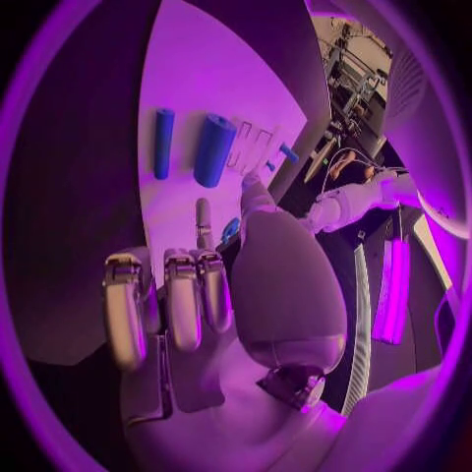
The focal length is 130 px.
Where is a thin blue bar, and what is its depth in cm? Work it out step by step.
Location: (164, 143)
Opposite edges: (158, 179), (166, 110)
Size in pixels = sqrt((166 - 158)**2 + (179 - 110)**2) = 69 px
Real size ~ 4.8 cm
Depth = focal length * real size / size in pixels = 130 * 4.8 / 69 = 9.0 cm
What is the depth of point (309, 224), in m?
0.387
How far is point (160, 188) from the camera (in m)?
0.130
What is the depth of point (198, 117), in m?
0.108
